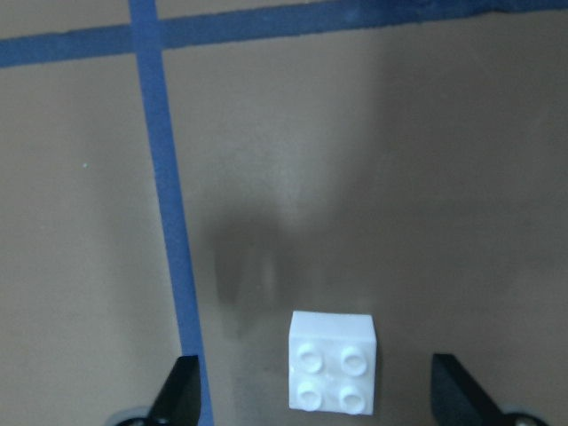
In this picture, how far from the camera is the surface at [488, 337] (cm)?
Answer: ~16.4 centimetres
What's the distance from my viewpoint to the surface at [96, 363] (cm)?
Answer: ~18.5 centimetres
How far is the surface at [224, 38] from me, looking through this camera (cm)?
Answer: ~14.9 centimetres
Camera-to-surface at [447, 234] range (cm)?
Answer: ~15.6 centimetres
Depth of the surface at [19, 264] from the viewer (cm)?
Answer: ~17.8 centimetres
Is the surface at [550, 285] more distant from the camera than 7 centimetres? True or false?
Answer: True
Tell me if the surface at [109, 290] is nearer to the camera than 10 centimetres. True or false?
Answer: False
